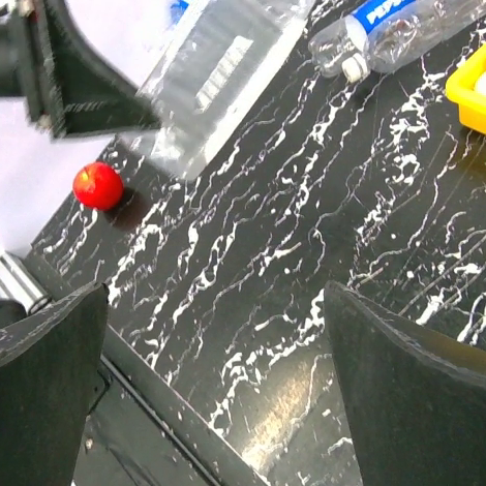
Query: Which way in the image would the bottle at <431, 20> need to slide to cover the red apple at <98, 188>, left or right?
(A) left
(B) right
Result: A
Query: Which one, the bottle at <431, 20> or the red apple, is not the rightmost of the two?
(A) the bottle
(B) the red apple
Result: B
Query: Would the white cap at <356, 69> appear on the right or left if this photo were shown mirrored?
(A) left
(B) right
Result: A
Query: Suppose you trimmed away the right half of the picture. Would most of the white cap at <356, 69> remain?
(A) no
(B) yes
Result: A
